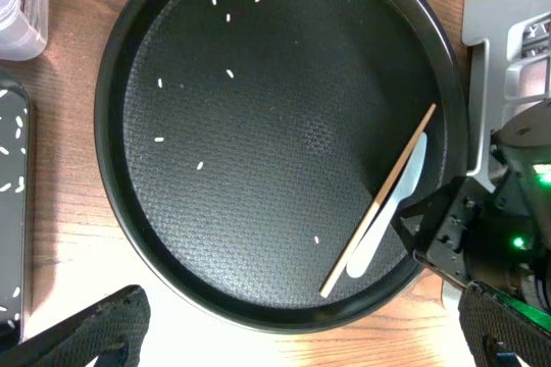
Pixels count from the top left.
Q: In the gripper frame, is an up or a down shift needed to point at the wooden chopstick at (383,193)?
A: down
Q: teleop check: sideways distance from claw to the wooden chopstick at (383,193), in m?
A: 0.081 m to the right
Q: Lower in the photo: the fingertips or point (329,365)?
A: point (329,365)
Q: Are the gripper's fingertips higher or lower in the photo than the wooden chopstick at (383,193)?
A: lower
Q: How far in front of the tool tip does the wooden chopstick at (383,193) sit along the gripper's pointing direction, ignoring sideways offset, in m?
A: approximately 0.235 m
